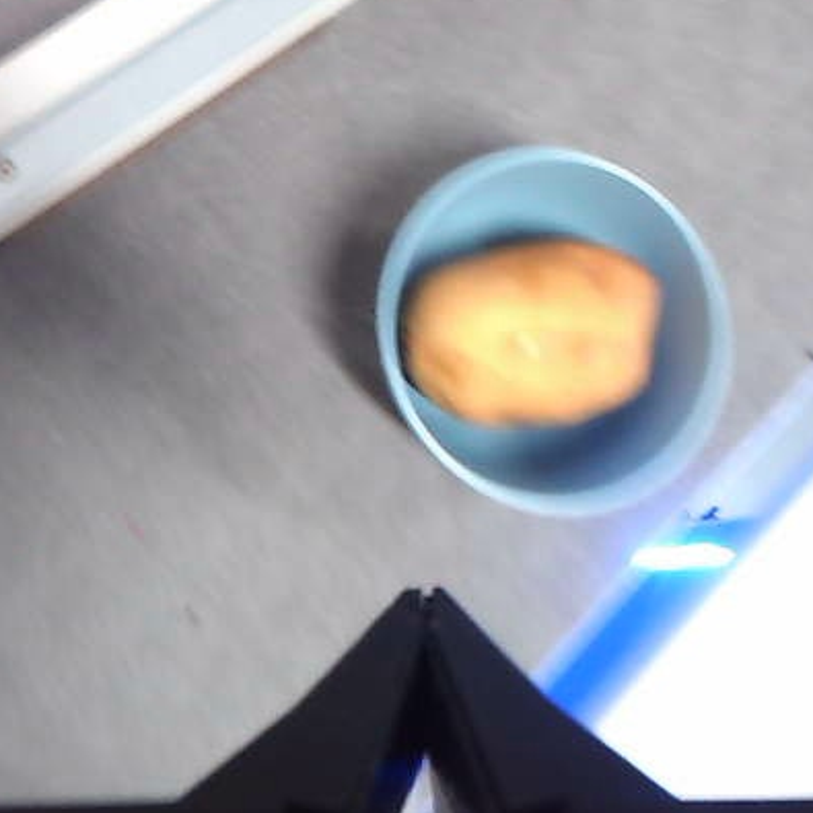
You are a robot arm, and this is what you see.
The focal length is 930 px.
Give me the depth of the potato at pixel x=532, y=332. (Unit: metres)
0.299 m or so.

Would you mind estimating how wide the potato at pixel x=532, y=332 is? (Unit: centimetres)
Approximately 6.1 cm.

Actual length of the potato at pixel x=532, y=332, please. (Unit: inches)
My estimate is 3.4 in.

